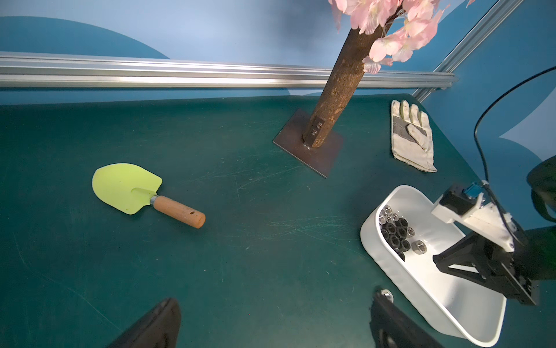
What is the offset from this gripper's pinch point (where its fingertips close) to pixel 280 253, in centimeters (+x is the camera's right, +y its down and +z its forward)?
(0.9, 5.2, 22.9)

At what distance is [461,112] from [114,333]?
3.161 feet

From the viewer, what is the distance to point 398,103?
607 mm

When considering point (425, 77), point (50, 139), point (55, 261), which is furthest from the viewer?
point (425, 77)

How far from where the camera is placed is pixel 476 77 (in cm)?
58.0

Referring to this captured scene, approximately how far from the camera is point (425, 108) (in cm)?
71.1

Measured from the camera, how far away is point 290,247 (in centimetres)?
33.3

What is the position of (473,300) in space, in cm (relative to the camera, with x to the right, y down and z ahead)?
(36.4, 19.2, 35.4)

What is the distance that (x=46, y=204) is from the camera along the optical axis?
0.272m

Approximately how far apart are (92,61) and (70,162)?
0.149 meters

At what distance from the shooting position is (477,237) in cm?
28.6

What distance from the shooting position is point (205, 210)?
0.323 meters

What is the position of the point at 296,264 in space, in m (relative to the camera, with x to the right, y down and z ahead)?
(0.037, 0.120, 0.323)

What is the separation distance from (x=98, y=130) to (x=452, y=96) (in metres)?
0.956

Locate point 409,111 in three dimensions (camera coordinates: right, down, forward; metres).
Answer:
(0.426, -0.225, 0.612)

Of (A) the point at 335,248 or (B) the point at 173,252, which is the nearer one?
(B) the point at 173,252

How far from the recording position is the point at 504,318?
0.394 meters

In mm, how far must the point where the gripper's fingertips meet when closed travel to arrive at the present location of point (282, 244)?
241

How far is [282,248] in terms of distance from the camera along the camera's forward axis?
0.328 meters

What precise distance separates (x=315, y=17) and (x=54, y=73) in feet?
1.461

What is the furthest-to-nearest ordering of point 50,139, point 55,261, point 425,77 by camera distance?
1. point 425,77
2. point 50,139
3. point 55,261

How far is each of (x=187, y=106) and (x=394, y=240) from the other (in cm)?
49.7

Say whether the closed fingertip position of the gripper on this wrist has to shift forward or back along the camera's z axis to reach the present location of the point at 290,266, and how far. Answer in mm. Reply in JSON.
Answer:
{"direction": "forward", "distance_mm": 224}

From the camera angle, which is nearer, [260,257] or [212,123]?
[260,257]

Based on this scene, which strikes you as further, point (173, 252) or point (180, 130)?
point (180, 130)

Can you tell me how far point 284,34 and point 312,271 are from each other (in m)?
0.429

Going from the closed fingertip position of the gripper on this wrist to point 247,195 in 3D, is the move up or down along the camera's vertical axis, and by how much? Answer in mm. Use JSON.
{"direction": "up", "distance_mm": 36}
